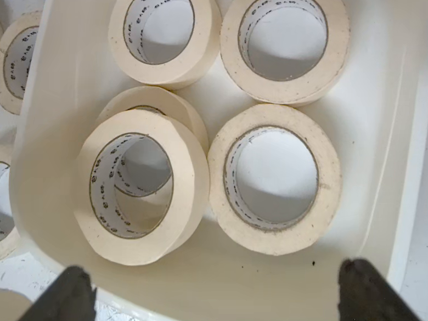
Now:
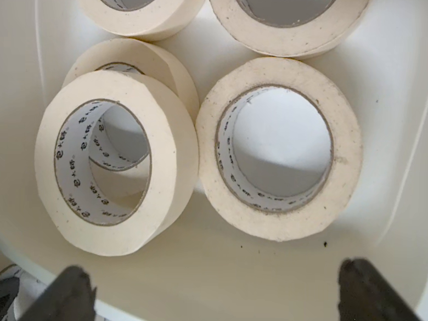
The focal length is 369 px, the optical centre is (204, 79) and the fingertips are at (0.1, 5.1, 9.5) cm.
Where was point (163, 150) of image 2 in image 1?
[183, 173]
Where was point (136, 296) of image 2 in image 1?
[156, 299]
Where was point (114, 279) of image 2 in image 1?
[135, 285]
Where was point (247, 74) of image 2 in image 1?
[250, 117]
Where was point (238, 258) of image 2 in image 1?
[239, 274]
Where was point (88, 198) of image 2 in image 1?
[114, 219]
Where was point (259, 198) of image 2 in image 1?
[258, 221]
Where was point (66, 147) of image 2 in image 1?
[99, 174]
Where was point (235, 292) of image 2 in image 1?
[238, 298]
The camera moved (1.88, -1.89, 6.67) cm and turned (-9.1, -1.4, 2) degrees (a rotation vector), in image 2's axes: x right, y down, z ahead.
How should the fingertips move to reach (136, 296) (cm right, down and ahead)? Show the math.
In image 1: (156, 299)
Lens distortion: small
Without the rotation = (156, 299) rotated by (9.1, 1.4, -2) degrees = (175, 227)
Parallax in y = 227 − 296 = -69 px
Pixels from centre = 227 − 79 = 148 px
Depth = (focal length × move down − pixels from centre × move ahead) / parallax = (369 × (-1.89) − 148 × 6.67) / (-69) = (-697.41 − 987.16) / (-69) = -1684.57 / (-69) = 24.4 cm
Right of the camera ≈ -4.4 cm
Down from the camera ≈ 13.5 cm
Offset = (right, down, depth) − fingertips = (-4.4, 13.5, 24.4) − (0.1, 5.1, 9.5) = (-4.5, 8.4, 14.9) cm
Would the fingertips close on that exact spot? no
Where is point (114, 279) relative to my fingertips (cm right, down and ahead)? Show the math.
In image 1: (135, 285)
Lens distortion: small
Without the rotation = (135, 285) rotated by (9.1, 1.4, -2) degrees = (155, 215)
Parallax in y = 215 − 279 = -64 px
Pixels from centre = 215 − 79 = 136 px
Depth = (focal length × move down − pixels from centre × move ahead) / parallax = (369 × (-1.89) − 136 × 6.67) / (-64) = (-697.41 − 907.12) / (-64) = -1604.53 / (-64) = 25.1 cm
Right of the camera ≈ -6.1 cm
Down from the camera ≈ 12.7 cm
Offset = (right, down, depth) − fingertips = (-6.1, 12.7, 25.1) − (0.1, 5.1, 9.5) = (-6.2, 7.6, 15.6) cm
Would the fingertips close on that exact spot? no
